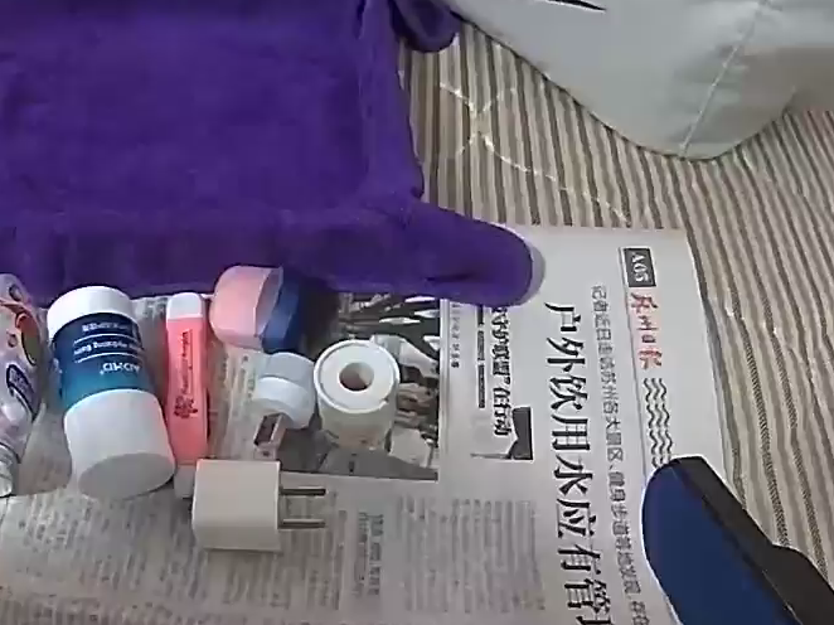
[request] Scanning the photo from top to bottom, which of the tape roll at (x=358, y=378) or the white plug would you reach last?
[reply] the white plug
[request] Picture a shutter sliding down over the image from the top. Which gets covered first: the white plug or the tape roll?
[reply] the tape roll
